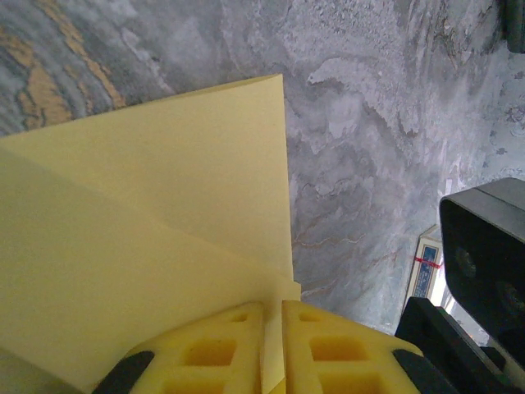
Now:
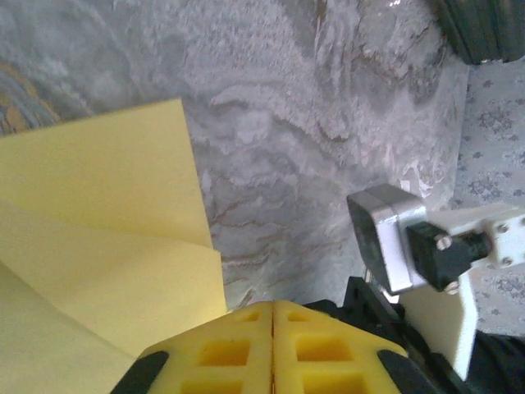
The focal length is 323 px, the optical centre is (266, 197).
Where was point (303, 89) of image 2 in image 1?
[392, 69]
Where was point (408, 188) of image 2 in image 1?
[449, 187]
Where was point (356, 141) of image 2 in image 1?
[423, 136]
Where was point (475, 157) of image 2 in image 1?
[498, 153]
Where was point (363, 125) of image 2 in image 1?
[431, 118]
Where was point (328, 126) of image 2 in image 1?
[405, 118]
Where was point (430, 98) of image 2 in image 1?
[479, 89]
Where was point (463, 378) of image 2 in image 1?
out of view
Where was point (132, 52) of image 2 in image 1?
out of view
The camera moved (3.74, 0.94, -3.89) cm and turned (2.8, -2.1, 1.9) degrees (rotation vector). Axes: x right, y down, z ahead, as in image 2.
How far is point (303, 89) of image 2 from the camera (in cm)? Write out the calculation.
In image 1: (392, 69)
Lens distortion: small
With the camera's turn undone = (392, 69) rotated by (-2.8, 2.1, -1.9) degrees = (399, 81)
Shift in x = 399 - 303 = 96 px
Pixels from centre = 399 - 266 = 133 px
Depth = (focal length * move right - pixels from centre * move ahead) / shift = (323 * 3.74 - 133 * (-3.89)) / 96 = (1208.02 - (-517.37)) / 96 = 1725.39 / 96 = 18.0 cm
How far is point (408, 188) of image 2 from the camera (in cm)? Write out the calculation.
In image 1: (449, 187)
Lens distortion: small
With the camera's turn undone = (449, 187) rotated by (-2.8, 2.1, -1.9) degrees = (465, 196)
Shift in x = 465 - 408 = 57 px
Pixels from centre = 465 - 266 = 199 px
Depth = (focal length * move right - pixels from centre * move ahead) / shift = (323 * 3.74 - 199 * (-3.89)) / 57 = (1208.02 - (-774.11)) / 57 = 1982.13 / 57 = 34.8 cm
